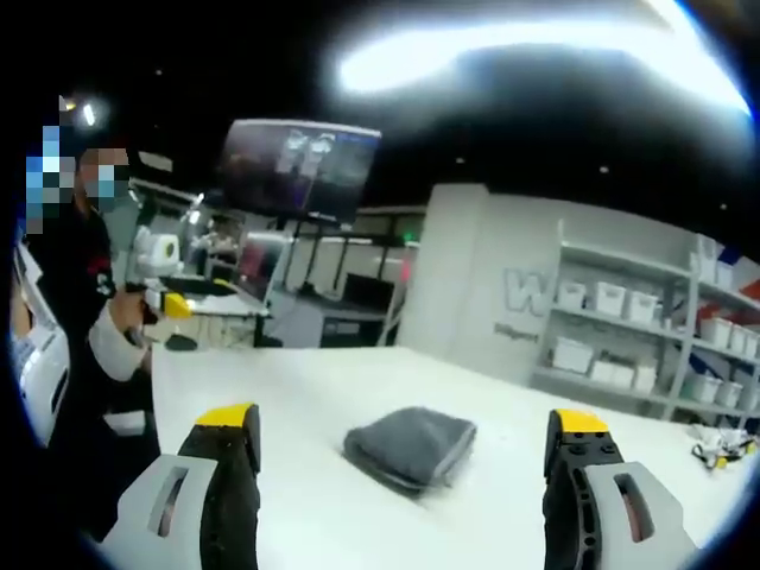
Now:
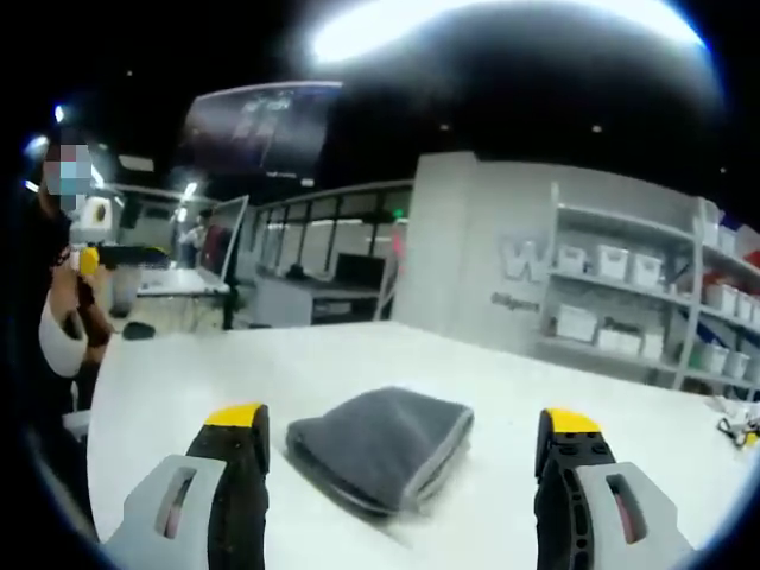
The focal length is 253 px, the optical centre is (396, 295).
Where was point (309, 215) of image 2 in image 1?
[321, 231]
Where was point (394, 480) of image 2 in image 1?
[425, 465]
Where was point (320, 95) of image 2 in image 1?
[360, 144]
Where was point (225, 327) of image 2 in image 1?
[255, 344]
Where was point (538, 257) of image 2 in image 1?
[540, 291]
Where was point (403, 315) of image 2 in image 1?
[408, 340]
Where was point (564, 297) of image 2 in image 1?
[563, 330]
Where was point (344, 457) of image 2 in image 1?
[391, 452]
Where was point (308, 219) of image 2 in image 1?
[319, 235]
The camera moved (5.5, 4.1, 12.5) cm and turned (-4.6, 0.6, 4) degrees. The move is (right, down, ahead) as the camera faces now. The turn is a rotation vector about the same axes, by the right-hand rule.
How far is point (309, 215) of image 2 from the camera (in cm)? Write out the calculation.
Same point in image 1: (321, 231)
Lens distortion: too large to triangulate
Estimated depth ~ 487.8 cm
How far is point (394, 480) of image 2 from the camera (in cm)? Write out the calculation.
Same point in image 1: (425, 465)
Lens distortion: too large to triangulate
Estimated depth ~ 18.2 cm
